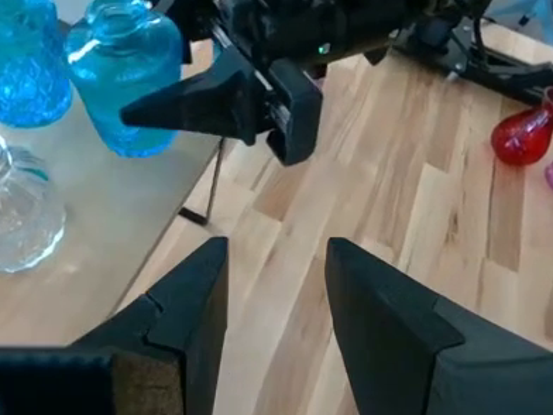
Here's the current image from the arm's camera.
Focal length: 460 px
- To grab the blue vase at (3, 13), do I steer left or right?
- Left.
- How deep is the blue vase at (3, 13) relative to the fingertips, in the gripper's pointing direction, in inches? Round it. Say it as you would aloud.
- Eight inches.
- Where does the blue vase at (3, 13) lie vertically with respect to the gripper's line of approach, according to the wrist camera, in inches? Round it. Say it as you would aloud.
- Up: two inches.
